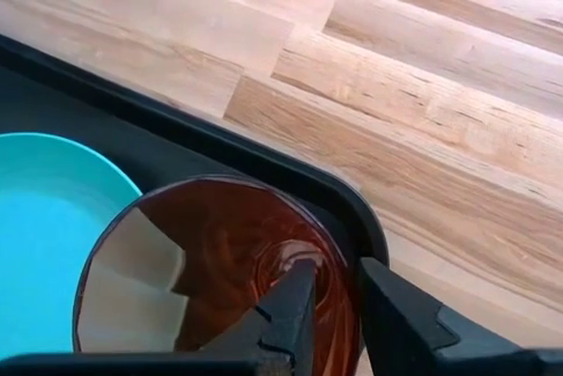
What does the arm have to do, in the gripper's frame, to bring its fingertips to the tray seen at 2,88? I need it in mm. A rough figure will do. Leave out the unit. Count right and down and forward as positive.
-265, -41, +233
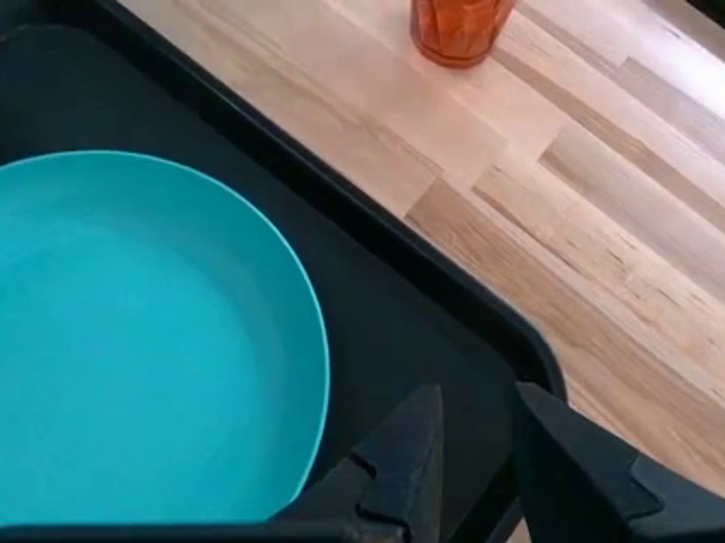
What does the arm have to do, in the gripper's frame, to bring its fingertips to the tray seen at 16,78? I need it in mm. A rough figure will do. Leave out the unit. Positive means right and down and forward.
-271, -70, +281
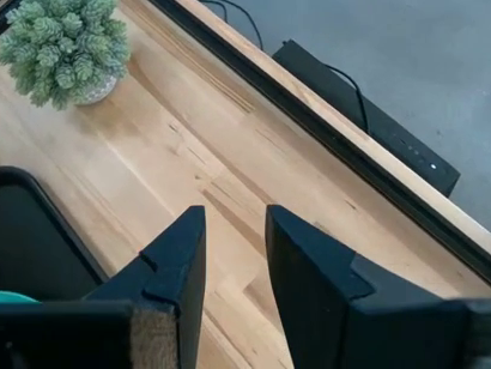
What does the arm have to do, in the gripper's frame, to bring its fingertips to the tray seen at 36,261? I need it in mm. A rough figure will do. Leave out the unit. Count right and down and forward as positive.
-216, +236, +305
